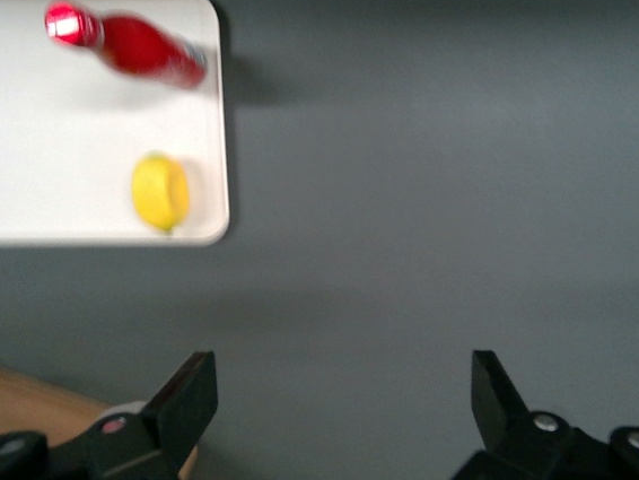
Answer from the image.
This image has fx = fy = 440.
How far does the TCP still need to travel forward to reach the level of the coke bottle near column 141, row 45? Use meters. 0.205 m
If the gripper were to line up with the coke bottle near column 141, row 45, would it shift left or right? left
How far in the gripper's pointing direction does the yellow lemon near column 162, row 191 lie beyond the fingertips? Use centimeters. 28.5 cm
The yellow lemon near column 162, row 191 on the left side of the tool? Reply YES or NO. YES
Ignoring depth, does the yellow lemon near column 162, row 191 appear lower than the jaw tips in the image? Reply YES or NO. NO
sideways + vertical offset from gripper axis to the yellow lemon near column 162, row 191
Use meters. left: 0.197 m, then up: 0.035 m
